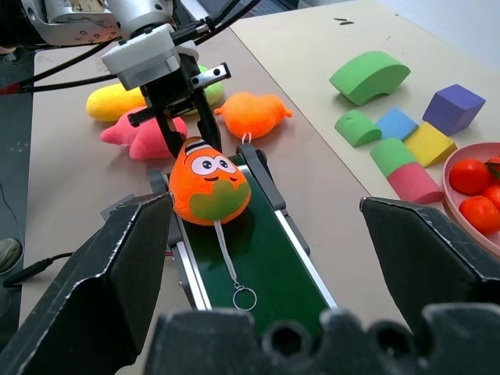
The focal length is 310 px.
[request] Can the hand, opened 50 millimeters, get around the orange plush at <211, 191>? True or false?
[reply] false
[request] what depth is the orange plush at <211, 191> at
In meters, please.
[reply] about 0.218 meters
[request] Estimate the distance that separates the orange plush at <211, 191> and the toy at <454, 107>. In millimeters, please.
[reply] about 385 millimeters
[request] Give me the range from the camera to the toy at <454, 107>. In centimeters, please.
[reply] about 41.8 centimeters
